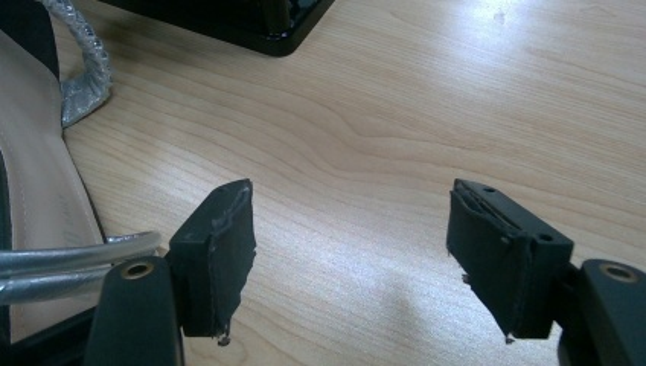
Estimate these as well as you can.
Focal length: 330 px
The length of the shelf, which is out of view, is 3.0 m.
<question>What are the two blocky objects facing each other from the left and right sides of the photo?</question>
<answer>Gripper fingers</answer>
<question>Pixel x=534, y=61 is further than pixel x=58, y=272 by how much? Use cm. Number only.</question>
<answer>12.3</answer>
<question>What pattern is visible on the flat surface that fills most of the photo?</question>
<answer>Wood grain</answer>
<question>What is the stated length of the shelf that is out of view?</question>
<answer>The stated length of the shelf is 3.0 m.</answer>
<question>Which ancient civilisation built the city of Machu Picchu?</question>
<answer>Machu Picchu was built by the Inca civilisation.</answer>
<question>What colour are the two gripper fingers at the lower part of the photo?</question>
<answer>Black</answer>
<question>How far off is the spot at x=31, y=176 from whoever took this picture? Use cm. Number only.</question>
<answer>12.3</answer>
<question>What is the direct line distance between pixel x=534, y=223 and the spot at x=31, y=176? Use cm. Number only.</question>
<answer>16.4</answer>
